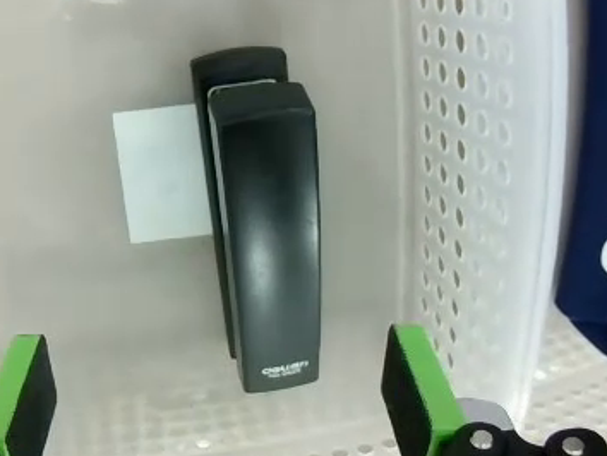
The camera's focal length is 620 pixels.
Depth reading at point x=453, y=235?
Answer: about 22.2 centimeters
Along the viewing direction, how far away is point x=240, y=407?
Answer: about 26.5 centimeters
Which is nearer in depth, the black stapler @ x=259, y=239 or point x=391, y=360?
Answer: point x=391, y=360
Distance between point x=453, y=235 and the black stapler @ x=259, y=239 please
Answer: about 7.8 centimeters
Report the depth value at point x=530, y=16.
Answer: about 15.6 centimeters
